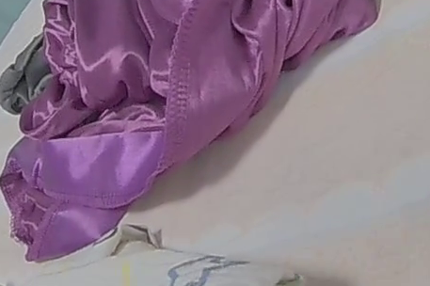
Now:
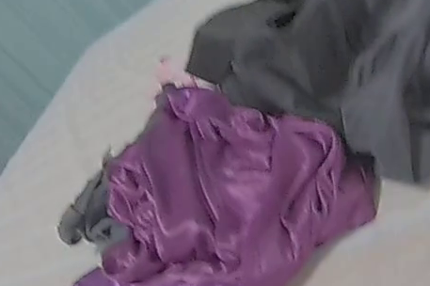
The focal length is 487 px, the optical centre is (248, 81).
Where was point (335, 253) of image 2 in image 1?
[320, 69]
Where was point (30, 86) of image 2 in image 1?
out of view
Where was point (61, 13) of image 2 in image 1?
out of view
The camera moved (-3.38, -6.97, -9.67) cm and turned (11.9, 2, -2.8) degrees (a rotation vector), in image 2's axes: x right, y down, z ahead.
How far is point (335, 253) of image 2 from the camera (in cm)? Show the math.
In image 1: (320, 69)
Lens distortion: too large to triangulate
Depth: about 29.8 cm
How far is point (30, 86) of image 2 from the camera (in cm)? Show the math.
In image 1: out of view, so can't triangulate
Depth: about 205.1 cm
